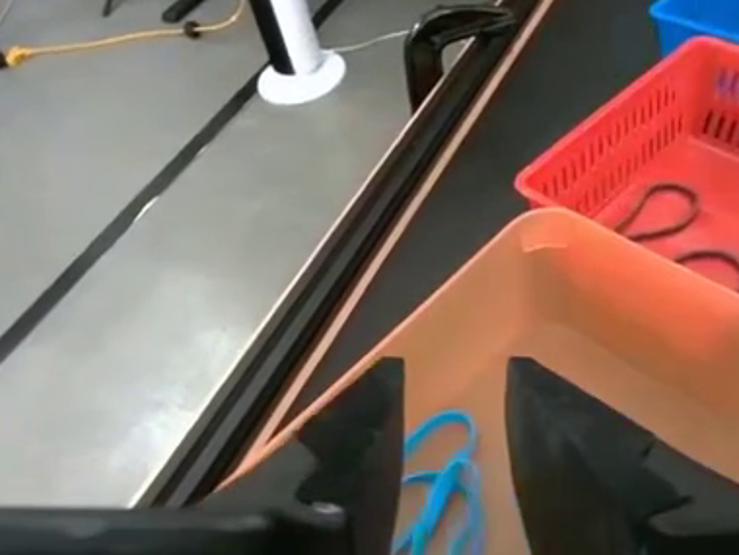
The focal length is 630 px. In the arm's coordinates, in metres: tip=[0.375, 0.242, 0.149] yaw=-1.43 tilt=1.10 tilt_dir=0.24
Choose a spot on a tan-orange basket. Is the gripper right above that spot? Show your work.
Tan-orange basket: pixel (631, 333)
Spot straight below the gripper: below the image
Error right in the image ~ 0.063 m
Error up in the image ~ 0.100 m
Image right, in the arm's axes = (cos(yaw), sin(yaw)) = (cos(-1.43), sin(-1.43)) = (0.140, -0.990)
Image up, in the arm's axes = (-sin(yaw), cos(yaw)) = (0.990, 0.140)
Move = error right * image right + error up * image up = 0.063 * (0.140, -0.990) + 0.100 * (0.990, 0.140) = (0.108, -0.048) m
Target = tip + move = (0.375, 0.242) + (0.108, -0.048) = (0.483, 0.194) m
Length of the move = sqrt(0.108**2 + (-0.048)**2) = 0.118 m
Lined up (within 0.02 m)? 0.118 >= 0.02, so no
